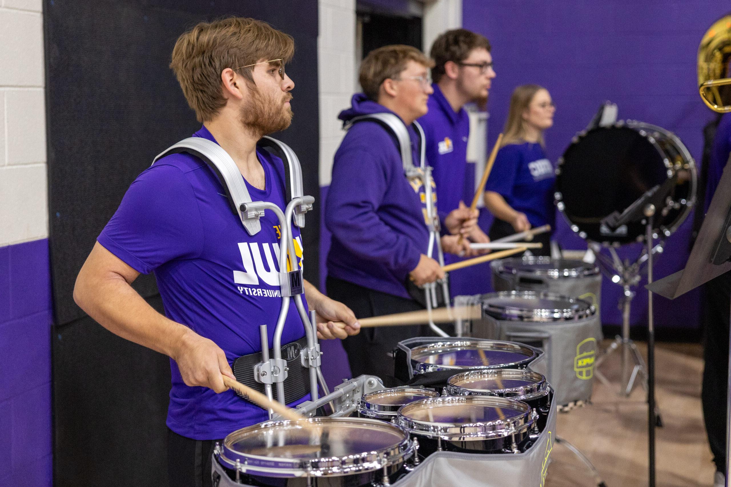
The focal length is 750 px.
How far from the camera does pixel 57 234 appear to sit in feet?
6.49

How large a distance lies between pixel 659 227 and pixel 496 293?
1834 mm

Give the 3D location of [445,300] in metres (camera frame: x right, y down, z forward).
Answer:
(0.28, 0.20, 2.61)

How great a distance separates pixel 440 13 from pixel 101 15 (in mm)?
3553

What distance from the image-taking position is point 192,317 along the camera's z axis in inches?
56.9

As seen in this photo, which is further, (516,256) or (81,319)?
(516,256)

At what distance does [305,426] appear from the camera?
4.12ft

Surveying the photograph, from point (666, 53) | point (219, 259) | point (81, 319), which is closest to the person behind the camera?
point (219, 259)

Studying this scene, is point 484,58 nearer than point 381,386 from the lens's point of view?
No

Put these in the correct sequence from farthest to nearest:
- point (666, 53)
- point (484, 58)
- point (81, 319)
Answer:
point (666, 53)
point (484, 58)
point (81, 319)

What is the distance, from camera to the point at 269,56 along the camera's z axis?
1547 mm

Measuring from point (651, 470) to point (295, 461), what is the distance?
6.47 feet

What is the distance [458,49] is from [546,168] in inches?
51.3

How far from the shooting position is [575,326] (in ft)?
7.79

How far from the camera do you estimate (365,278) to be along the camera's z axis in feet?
8.21

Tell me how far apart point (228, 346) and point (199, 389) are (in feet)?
0.35

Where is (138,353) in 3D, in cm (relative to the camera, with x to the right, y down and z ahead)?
(-70, 34, 233)

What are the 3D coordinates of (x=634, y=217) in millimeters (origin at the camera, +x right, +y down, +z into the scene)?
(1075, -104, 3020)

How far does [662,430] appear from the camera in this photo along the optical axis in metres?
3.67

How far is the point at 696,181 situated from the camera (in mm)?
4129

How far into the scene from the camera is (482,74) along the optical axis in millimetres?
3238

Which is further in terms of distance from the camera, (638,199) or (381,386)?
(638,199)

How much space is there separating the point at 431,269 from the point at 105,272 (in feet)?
4.15
